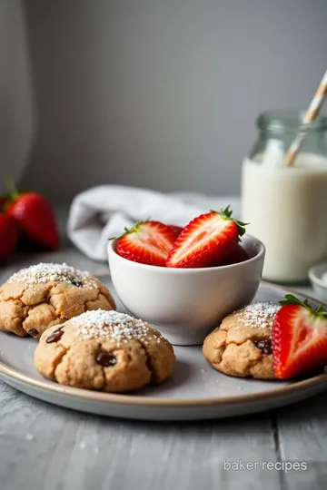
Operator: the strawberry half at [206, 240] how wide
A: 0.018 meters
B: 0.032 meters
Robot: B
Operator: How far into the scene is the white cloth napkin at [129, 210], counting from the camera?
A: 0.199 meters
B: 0.423 meters
C: 0.898 meters
D: 0.094 meters
Robot: C
Operator: Sanity check: how long is the chocolate chip cookie at [105, 353] really?
A: 0.472 meters
B: 0.077 meters
C: 0.141 meters
D: 0.258 meters
Robot: B
Operator: What is the length of the strawberry half at [206, 240] at its widest or tallest, whichever is longer?
A: 0.052 meters
B: 0.094 meters
C: 0.170 meters
Robot: A
Operator: How much distance separates the camera from the white ceramic bowl at [186, 293]?
A: 0.085 meters
B: 0.322 meters
C: 0.166 meters
D: 0.627 meters
Robot: D
